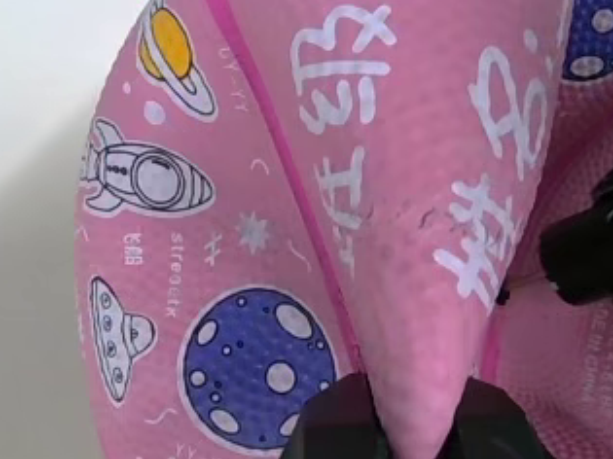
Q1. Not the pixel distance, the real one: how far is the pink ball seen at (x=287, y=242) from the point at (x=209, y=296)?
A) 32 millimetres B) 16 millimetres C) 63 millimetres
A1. B) 16 millimetres

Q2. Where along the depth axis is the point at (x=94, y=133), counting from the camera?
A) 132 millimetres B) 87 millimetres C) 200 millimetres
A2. A) 132 millimetres

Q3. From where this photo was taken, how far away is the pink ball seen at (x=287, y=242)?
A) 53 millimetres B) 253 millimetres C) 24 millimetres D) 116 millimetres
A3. D) 116 millimetres

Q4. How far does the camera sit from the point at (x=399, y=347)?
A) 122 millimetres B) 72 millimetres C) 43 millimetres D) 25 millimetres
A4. B) 72 millimetres

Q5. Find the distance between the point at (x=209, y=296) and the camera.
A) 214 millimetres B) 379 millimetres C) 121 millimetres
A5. C) 121 millimetres

